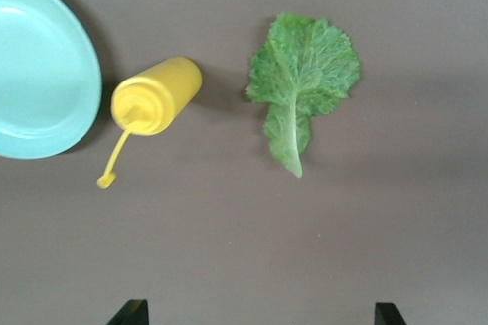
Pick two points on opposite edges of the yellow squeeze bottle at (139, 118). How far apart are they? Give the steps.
True size: about 4.3 cm
Endpoints: (113, 92), (155, 133)
Apparent size = sqrt((155 - 113)^2 + (133 - 92)^2) = 59 px
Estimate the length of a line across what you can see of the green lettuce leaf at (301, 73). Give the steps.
True size: about 13.7 cm
Endpoints: (265, 134), (330, 25)
Apparent size = sqrt((330 - 265)^2 + (134 - 25)^2) = 127 px
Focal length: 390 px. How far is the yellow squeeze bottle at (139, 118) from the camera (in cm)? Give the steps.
Depth = focal length * true size / apparent size = 390 * 4.3 / 59 = 28.4 cm
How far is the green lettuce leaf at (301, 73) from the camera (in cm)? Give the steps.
Depth = focal length * true size / apparent size = 390 * 13.7 / 127 = 42.1 cm
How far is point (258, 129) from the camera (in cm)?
45.8
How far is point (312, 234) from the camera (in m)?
0.520
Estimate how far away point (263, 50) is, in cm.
41.8
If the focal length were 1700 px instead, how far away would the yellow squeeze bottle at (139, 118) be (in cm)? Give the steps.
Depth = focal length * true size / apparent size = 1700 * 4.3 / 59 = 123.9 cm
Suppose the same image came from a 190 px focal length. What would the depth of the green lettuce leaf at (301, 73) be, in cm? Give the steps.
Depth = focal length * true size / apparent size = 190 * 13.7 / 127 = 20.5 cm
